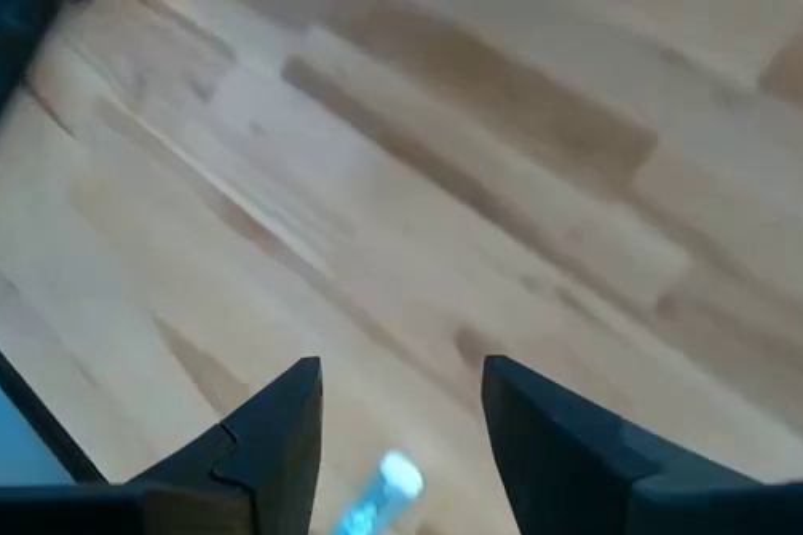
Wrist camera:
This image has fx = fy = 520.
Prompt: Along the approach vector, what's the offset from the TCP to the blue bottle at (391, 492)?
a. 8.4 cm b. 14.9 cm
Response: b

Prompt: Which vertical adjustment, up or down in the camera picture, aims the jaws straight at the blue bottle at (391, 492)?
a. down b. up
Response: a

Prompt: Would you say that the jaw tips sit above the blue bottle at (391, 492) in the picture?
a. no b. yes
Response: b

